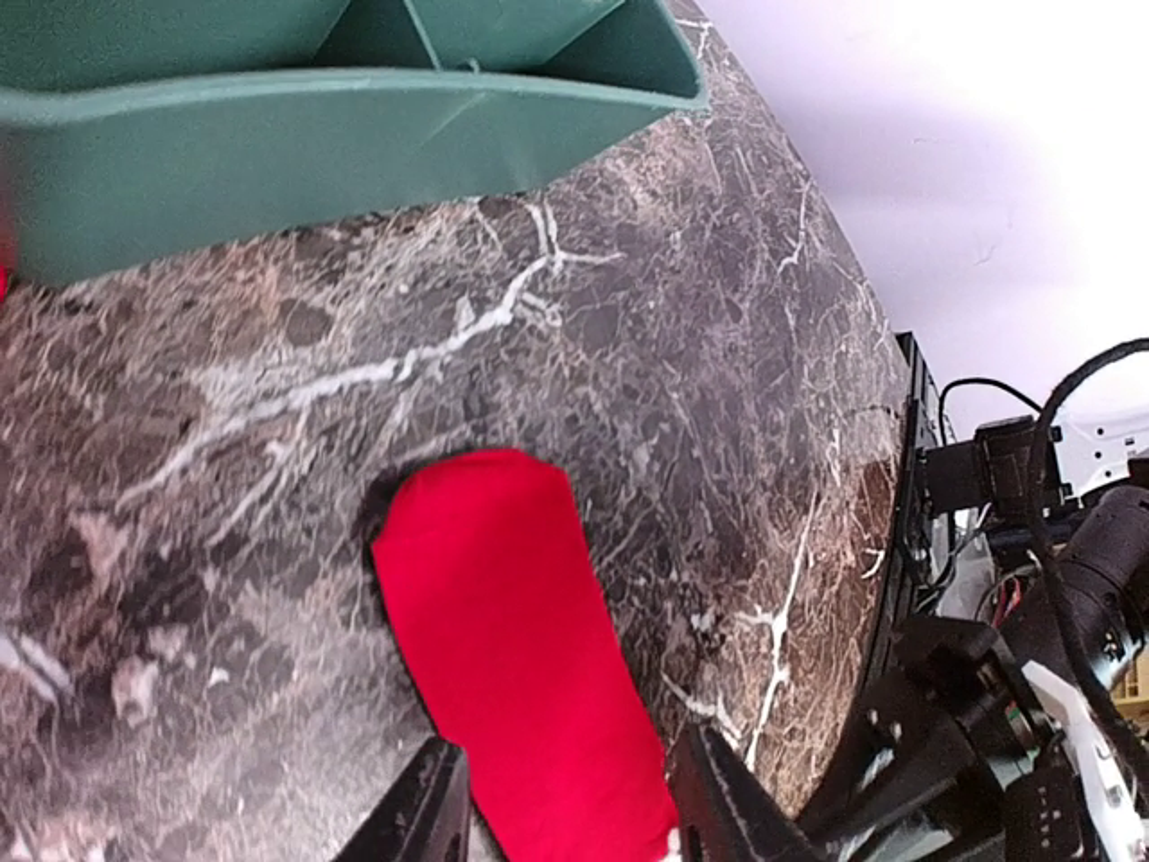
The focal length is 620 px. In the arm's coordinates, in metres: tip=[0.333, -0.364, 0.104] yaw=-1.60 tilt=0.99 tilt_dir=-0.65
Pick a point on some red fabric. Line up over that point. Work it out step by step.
Red fabric: pixel (496, 609)
Spot straight below the gripper: (355, 702)
Gap right in the image ≈ 0.045 m
Gap up in the image ≈ 0.029 m
Image right, in the arm's axes = (cos(yaw), sin(yaw)) = (cos(-1.60), sin(-1.60)) = (-0.029, -1.000)
Image up, in the arm's axes = (-sin(yaw), cos(yaw)) = (1.000, -0.029)
Move = gap right × image right + gap up × image up = 0.045 × (-0.029, -1.000) + 0.029 × (1.000, -0.029) = (0.028, -0.046) m
New position = tip + move = (0.333, -0.364) + (0.028, -0.046) = (0.361, -0.410) m
Distance to move = √(0.028² + (-0.046)²) = 0.054 m
Lined up to begin with (within 0.02 m)? 0.054 ≥ 0.02, so no
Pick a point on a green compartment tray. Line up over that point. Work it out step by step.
Green compartment tray: pixel (169, 126)
Spot straight below the gripper: (355, 702)
Gap right in the image ≈ -0.079 m
Gap up in the image ≈ 0.097 m
Image right, in the arm's axes = (cos(yaw), sin(yaw)) = (cos(-1.60), sin(-1.60)) = (-0.029, -1.000)
Image up, in the arm's axes = (-sin(yaw), cos(yaw)) = (1.000, -0.029)
Move = gap right × image right + gap up × image up = -0.079 × (-0.029, -1.000) + 0.097 × (1.000, -0.029) = (0.099, 0.076) m
New position = tip + move = (0.333, -0.364) + (0.099, 0.076) = (0.432, -0.288) m
Distance to move = √(0.099² + 0.076²) = 0.125 m
Lined up to begin with (within 0.02 m)? 0.125 ≥ 0.02, so no
